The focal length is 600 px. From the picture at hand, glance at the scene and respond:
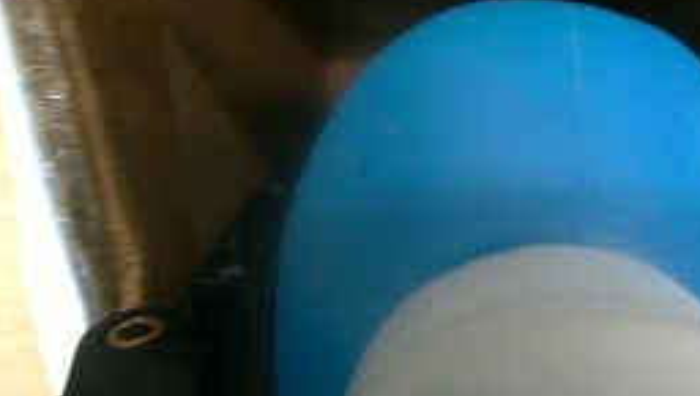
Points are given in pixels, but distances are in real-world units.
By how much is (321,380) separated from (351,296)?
12 millimetres

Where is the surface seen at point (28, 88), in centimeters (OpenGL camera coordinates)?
(-3.6, 1.2, -7.1)

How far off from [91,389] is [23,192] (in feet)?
0.818

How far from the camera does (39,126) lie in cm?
7.2

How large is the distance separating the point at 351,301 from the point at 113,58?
4.5 centimetres

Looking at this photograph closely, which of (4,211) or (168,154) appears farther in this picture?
(4,211)

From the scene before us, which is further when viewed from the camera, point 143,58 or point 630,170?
point 143,58

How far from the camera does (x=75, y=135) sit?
74mm

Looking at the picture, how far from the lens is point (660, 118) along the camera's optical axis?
0.217 ft

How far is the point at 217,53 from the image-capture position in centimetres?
12.0

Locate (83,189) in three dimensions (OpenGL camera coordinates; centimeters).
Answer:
(-3.2, 0.1, -7.6)

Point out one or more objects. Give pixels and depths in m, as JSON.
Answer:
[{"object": "blue bottle", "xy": [526, 154], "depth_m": 0.066}]

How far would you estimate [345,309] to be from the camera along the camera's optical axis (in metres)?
0.073

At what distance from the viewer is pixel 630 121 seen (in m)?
0.066

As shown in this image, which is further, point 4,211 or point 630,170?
point 4,211

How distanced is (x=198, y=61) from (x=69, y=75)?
0.039 meters

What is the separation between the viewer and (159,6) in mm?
96

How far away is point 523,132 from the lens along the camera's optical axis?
66 millimetres
